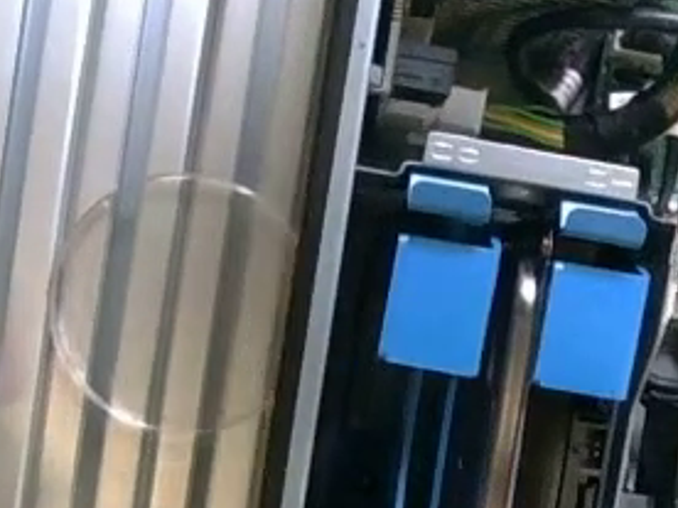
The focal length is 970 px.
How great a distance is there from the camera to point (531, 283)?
0.671 feet

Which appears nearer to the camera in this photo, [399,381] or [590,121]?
[399,381]

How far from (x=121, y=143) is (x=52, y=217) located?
36mm

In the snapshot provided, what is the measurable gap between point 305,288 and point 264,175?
18.4cm

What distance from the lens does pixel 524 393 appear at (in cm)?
20.2

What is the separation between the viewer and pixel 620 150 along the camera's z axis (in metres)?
0.268

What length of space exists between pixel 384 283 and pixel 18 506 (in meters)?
0.222

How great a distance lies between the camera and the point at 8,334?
36.5 cm

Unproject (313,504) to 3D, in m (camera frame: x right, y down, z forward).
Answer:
(-0.006, 0.063, 0.242)

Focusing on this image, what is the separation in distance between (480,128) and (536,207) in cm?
5.7

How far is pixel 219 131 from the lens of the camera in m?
0.364

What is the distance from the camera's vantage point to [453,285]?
0.197 m

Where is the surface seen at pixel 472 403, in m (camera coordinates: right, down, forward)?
(0.031, 0.034, 0.218)

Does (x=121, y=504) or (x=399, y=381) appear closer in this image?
(x=399, y=381)

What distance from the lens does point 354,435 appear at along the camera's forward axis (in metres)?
0.237

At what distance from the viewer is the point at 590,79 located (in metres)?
0.339

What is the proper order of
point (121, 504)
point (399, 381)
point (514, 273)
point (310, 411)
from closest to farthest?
1. point (310, 411)
2. point (514, 273)
3. point (399, 381)
4. point (121, 504)

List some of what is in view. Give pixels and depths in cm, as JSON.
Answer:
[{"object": "ribbed metal table", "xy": [42, 18], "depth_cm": 36.6}]
